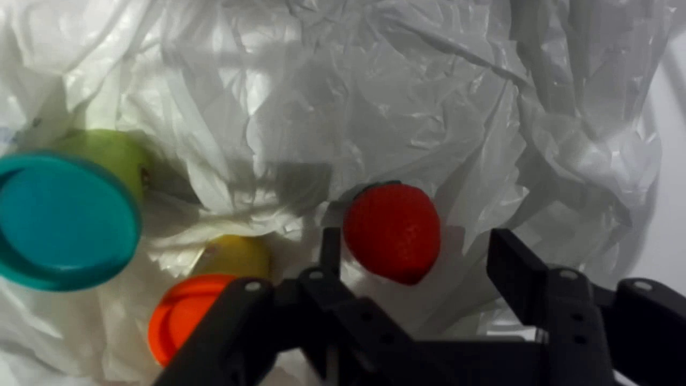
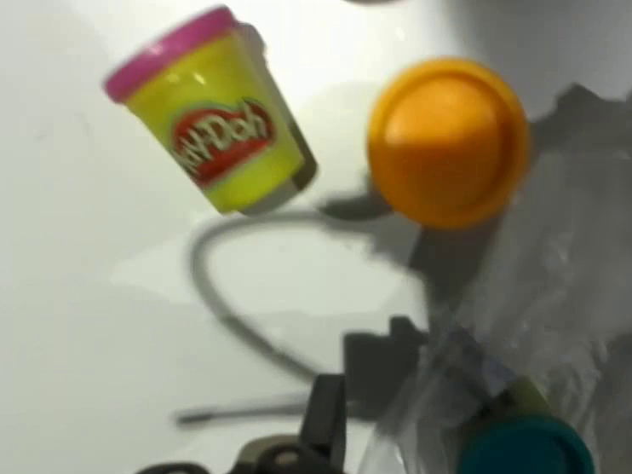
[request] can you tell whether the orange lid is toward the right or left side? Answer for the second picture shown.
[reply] right
